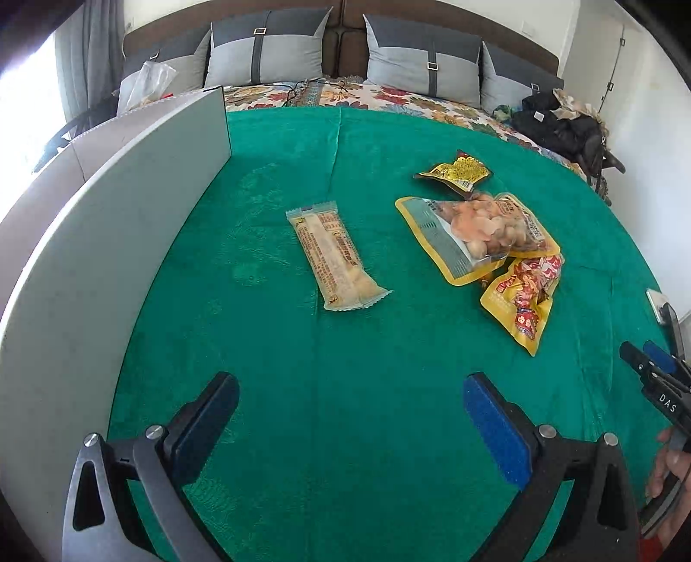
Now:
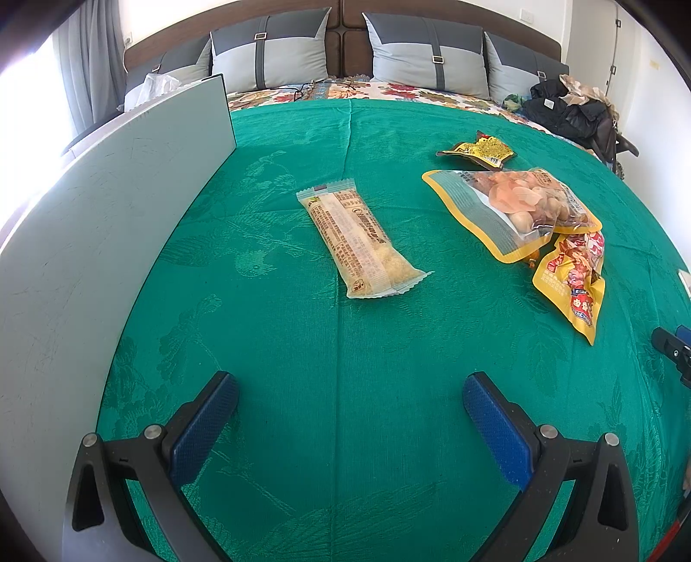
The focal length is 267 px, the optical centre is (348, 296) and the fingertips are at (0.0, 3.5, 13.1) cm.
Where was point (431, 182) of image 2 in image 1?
[402, 209]
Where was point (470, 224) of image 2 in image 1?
[431, 249]
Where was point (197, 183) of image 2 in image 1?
[196, 191]
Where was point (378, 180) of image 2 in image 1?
[357, 200]
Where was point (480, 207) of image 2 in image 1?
[441, 234]
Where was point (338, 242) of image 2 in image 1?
[319, 262]
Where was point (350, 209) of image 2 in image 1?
[331, 231]
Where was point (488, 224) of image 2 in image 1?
[446, 250]
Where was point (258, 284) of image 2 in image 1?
[252, 293]
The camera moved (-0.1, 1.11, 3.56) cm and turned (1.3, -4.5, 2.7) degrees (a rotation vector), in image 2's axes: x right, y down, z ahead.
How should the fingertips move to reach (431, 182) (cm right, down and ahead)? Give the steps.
Match in image 1: (402, 209)
Lens distortion: too large to triangulate
Depth: about 16.7 cm
Right of the camera: about 5.7 cm
Down from the camera: about -7.9 cm
From the fingertips = (right, down, depth) - fingertips = (5.7, -7.9, 16.7) - (0.0, 3.5, 13.1) = (5.7, -11.4, 3.6) cm
Would closing now pinch that exact spot? no
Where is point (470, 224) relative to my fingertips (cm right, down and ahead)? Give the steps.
Match in image 1: (431, 249)
Lens distortion: too large to triangulate
Depth: about 14.6 cm
Right of the camera: about 7.4 cm
Down from the camera: about -4.4 cm
From the fingertips = (right, down, depth) - fingertips = (7.4, -4.4, 14.6) - (0.0, 3.5, 13.1) = (7.4, -7.9, 1.5) cm
Would closing now pinch that exact spot? no
